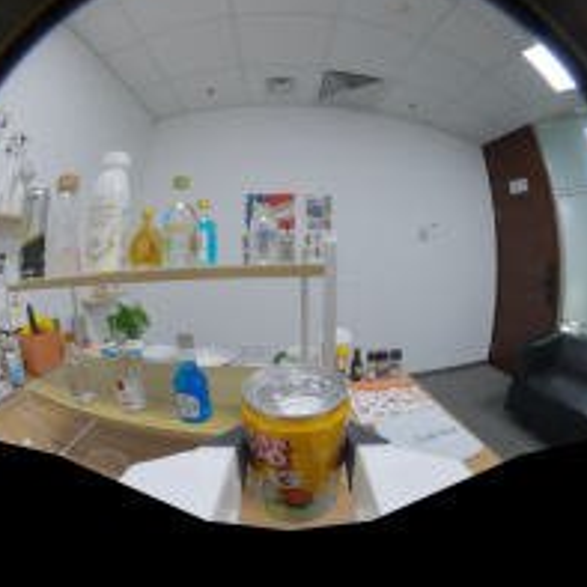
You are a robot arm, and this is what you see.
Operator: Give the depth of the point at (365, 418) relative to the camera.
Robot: around 50.7 cm
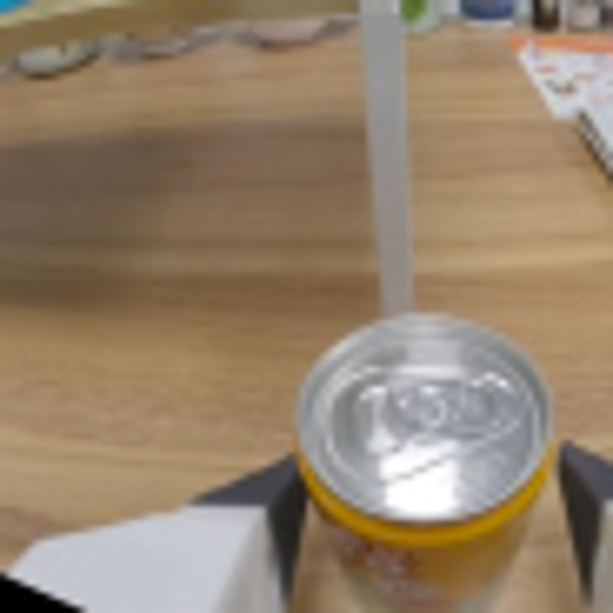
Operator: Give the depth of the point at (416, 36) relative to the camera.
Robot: around 54.3 cm
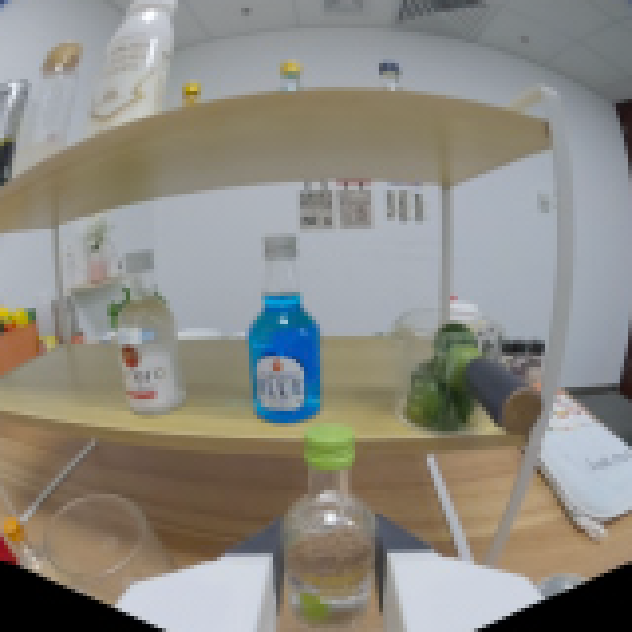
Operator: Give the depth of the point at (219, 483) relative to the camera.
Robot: around 34.9 cm
